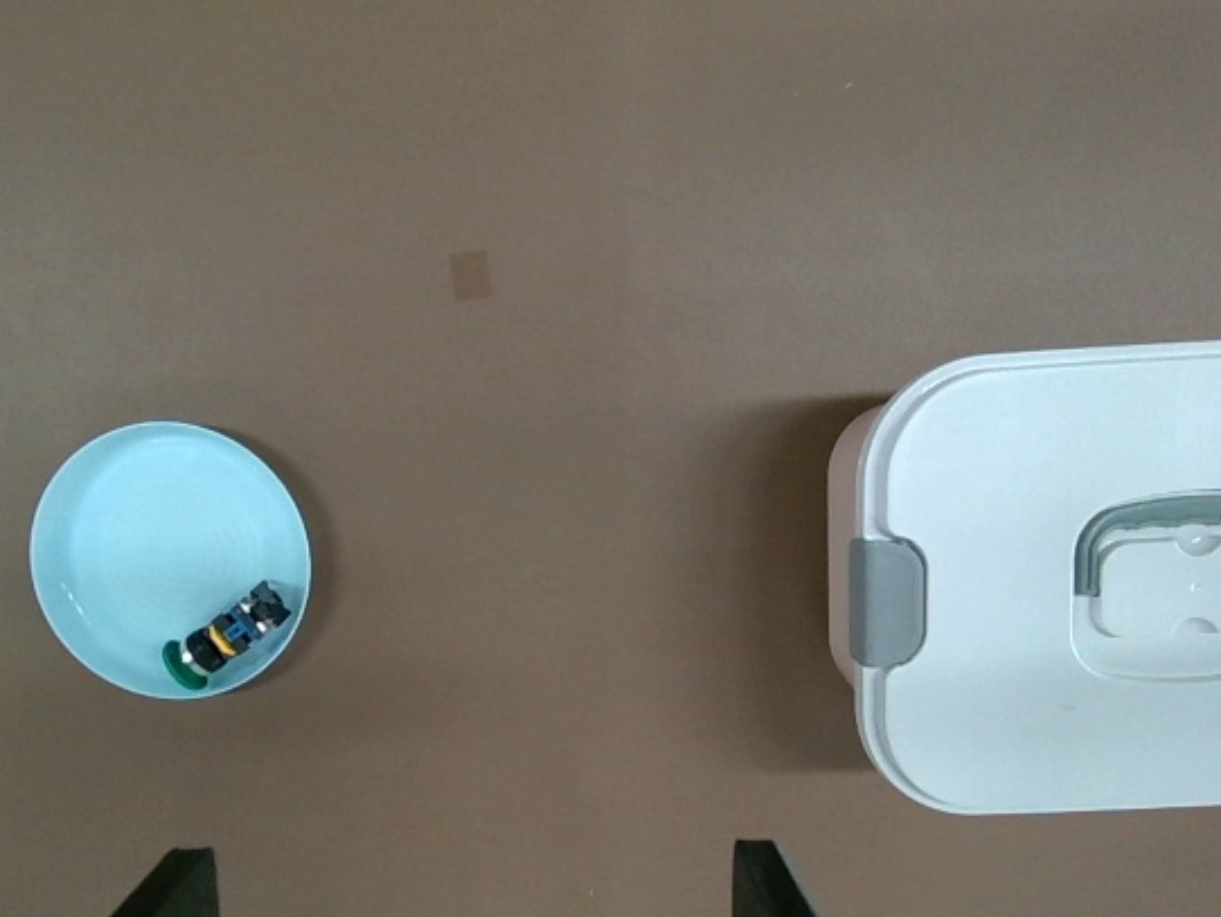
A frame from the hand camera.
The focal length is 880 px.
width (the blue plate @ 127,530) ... 19 cm
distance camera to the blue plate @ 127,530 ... 58 cm
